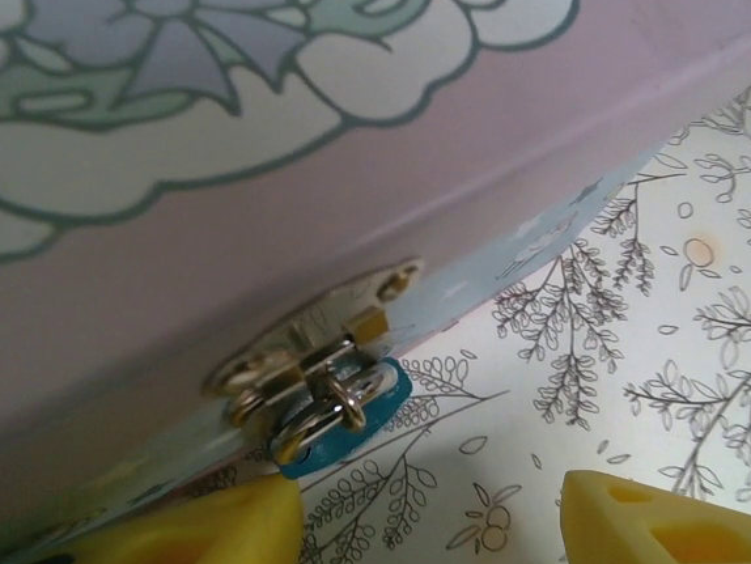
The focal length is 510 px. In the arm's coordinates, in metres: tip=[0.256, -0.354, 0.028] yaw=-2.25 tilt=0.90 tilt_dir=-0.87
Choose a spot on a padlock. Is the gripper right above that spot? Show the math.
Padlock: pixel (338, 414)
Where the gripper would land: (420, 499)
Error right in the image ≈ -0.020 m
Error up in the image ≈ 0.010 m
Image right, in the arm's axes = (cos(yaw), sin(yaw)) = (cos(-2.25), sin(-2.25)) = (-0.628, -0.778)
Image up, in the arm's axes = (-sin(yaw), cos(yaw)) = (0.778, -0.628)
Move = error right * image right + error up * image up = -0.020 * (-0.628, -0.778) + 0.010 * (0.778, -0.628) = (0.020, 0.009) m
Target = tip + move = (0.256, -0.354) + (0.020, 0.009) = (0.276, -0.345) m
Length of the move = sqrt(0.020^2 + 0.009^2) = 0.022 m
Lined up (within 0.02 m)? 0.022 >= 0.02, so no
